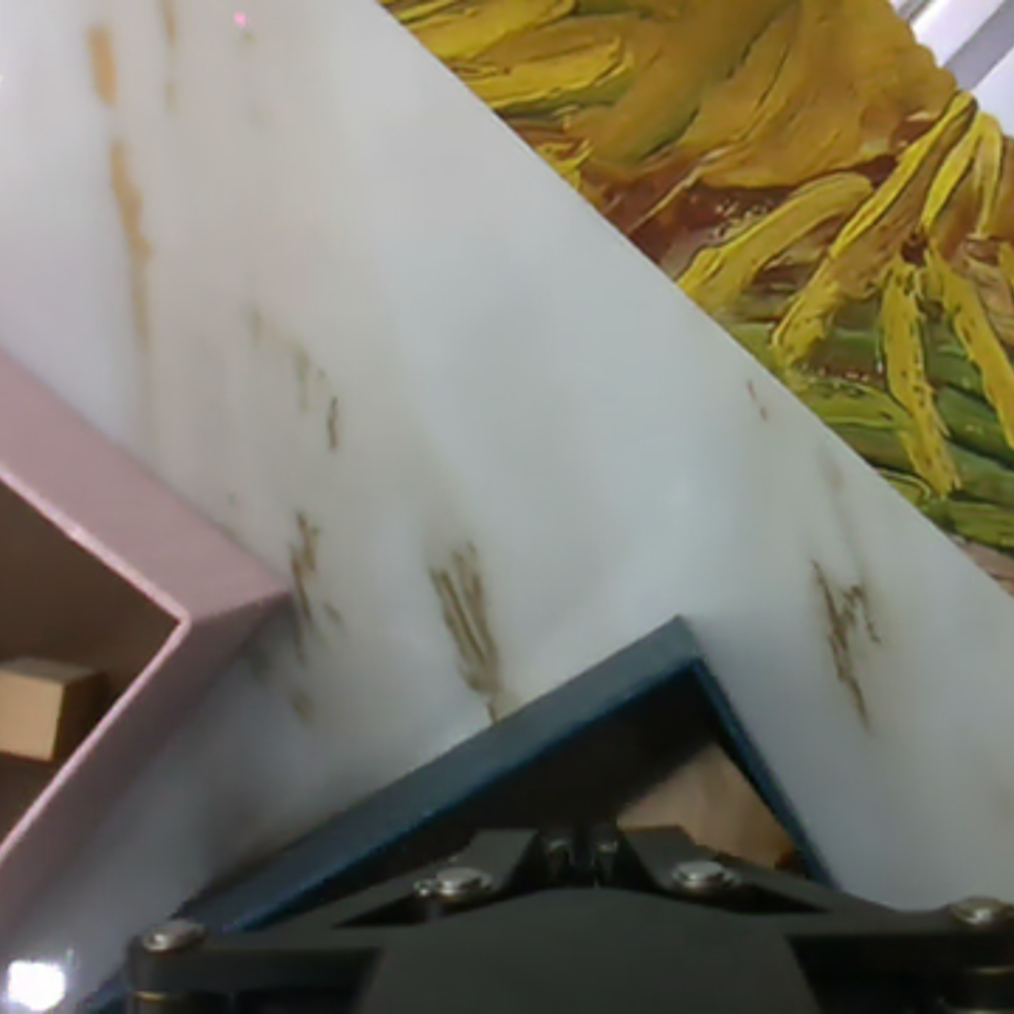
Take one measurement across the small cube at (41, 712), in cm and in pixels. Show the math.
True span ≈ 2.2 cm
Edges: (33, 758), (51, 664)
Span in the image = √((51 − 33)² + (758 − 664)²) = 96 px
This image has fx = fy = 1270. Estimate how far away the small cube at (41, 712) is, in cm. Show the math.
Distance from the camera = focal length × true span / span in the image = 1270 × 2.2 / 96 = 29.1 cm
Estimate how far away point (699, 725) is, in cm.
32.3
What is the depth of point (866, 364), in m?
0.323
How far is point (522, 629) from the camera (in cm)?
32.6
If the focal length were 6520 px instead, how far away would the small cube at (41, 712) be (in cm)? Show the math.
Distance from the camera = focal length × true span / span in the image = 6520 × 2.2 / 96 = 149.4 cm
